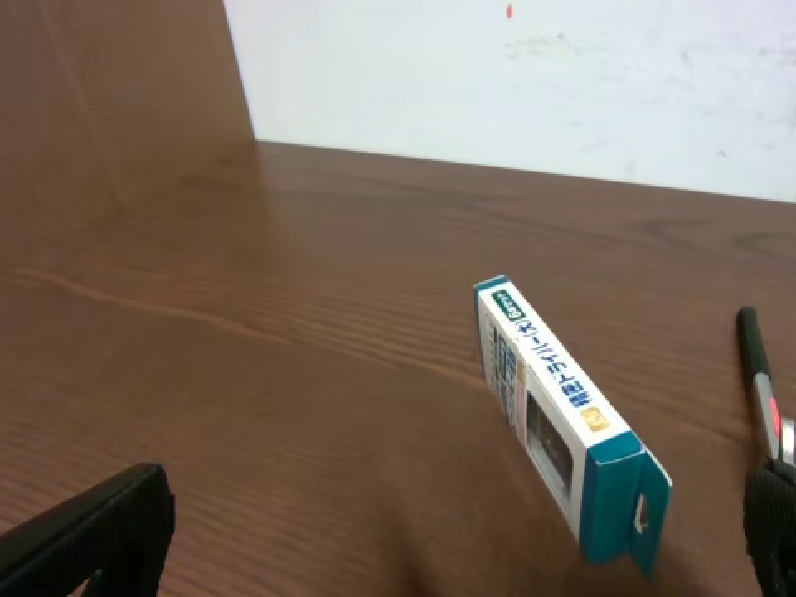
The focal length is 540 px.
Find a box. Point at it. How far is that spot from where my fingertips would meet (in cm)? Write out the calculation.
Where the fingertips would meet: pixel (472, 489), depth: about 9.5 cm
Box: pixel (604, 475), depth: about 20.7 cm
Forward = object depth - fingertip depth = 20.7 - 9.5 = 11.2 cm
Right of the fingertips: about 5.0 cm
Down from the fingertips: about 3.4 cm
Straight-line distance = sqrt(forward^2 + right^2 + down^2) = sqrt(11.2^2 + 5.0^2 + 3.4^2) = 12.7 cm
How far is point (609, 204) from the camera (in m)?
0.559
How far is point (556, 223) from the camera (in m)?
0.526
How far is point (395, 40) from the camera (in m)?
0.594
